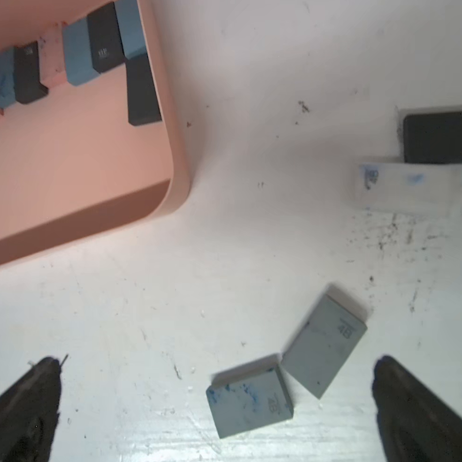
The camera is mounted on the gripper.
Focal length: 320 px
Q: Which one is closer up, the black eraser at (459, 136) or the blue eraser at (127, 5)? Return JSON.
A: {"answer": "black eraser"}
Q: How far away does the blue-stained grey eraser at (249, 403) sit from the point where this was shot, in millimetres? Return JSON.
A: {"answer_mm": 177}
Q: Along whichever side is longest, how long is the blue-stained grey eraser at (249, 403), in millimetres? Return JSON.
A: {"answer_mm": 46}
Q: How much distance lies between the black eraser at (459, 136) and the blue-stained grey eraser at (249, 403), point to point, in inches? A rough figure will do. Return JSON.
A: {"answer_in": 7}
